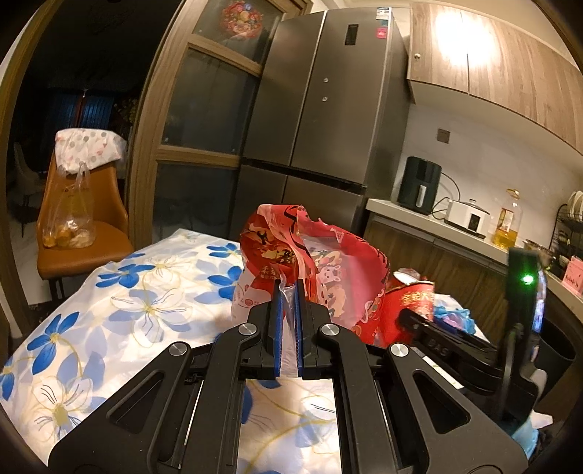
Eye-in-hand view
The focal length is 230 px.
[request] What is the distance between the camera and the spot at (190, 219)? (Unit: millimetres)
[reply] Around 1142 mm.
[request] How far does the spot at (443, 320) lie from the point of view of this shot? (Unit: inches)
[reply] That's 10.9 in.
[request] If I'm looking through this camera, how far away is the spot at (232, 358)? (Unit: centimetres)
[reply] Approximately 6.2 cm.
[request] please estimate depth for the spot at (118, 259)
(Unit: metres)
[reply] Somewhere near 0.628 m.
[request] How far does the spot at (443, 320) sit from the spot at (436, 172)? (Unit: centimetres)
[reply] Straight line: 106.0 cm.
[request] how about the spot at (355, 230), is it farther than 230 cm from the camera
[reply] no
